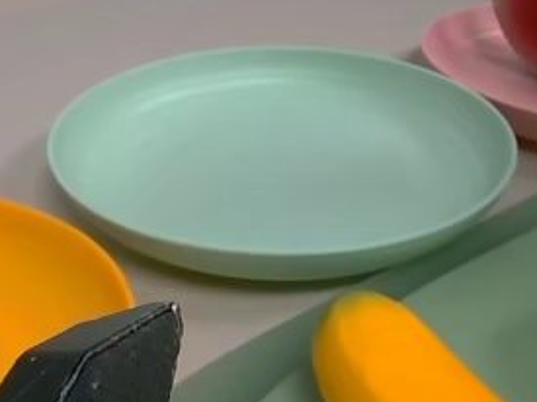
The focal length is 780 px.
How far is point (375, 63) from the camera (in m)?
0.396
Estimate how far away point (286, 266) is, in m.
0.258
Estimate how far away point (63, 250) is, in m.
0.255
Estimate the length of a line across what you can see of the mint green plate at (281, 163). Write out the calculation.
True size ≈ 18.2 cm
Endpoints: (51, 163), (514, 163)
Apparent size = 514 - 51 = 463 px
